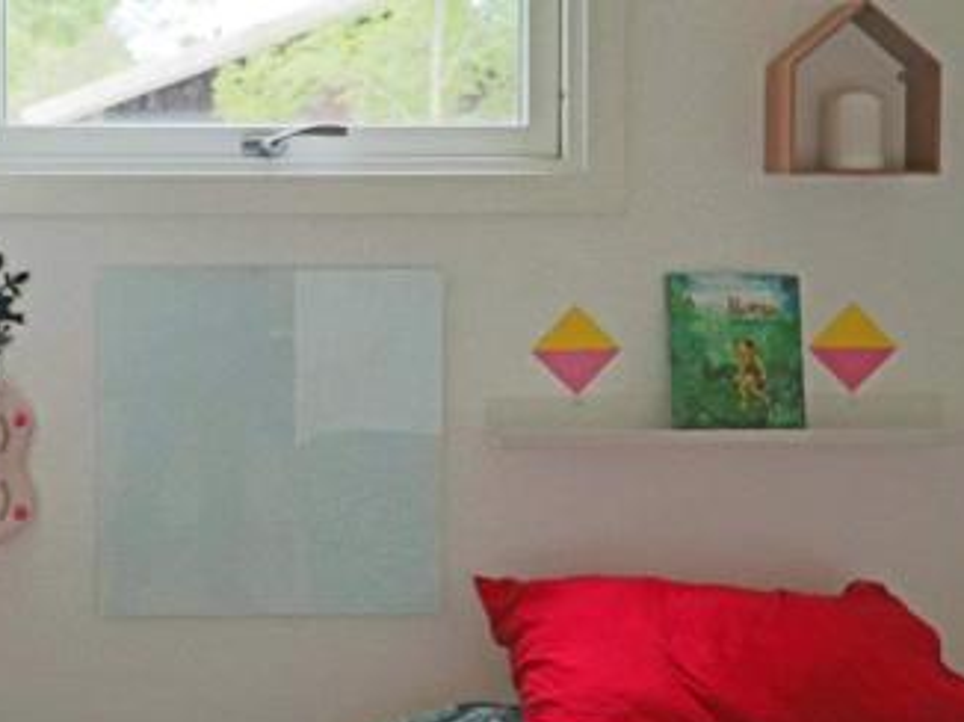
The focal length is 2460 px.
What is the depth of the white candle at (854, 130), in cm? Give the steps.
Endpoints: (854, 89), (854, 172)
Real size ~ 10.5 cm
Size in pixels = 172 - 89 = 83 px
Depth = focal length * real size / size in pixels = 2460 * 10.5 / 83 = 311.2 cm
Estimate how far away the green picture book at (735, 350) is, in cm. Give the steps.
Endpoints: (735, 271), (735, 429)
Real size ~ 20.4 cm
Size in pixels = 429 - 271 = 158 px
Depth = focal length * real size / size in pixels = 2460 * 20.4 / 158 = 317.6 cm
